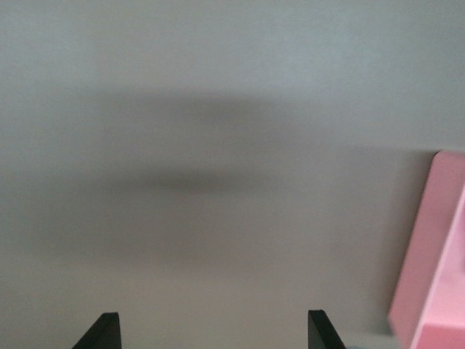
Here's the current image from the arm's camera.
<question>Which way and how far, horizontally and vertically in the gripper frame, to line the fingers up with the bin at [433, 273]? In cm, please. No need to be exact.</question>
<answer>right 27cm, down 7cm</answer>
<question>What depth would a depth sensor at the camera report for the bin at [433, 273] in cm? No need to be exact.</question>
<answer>42cm</answer>
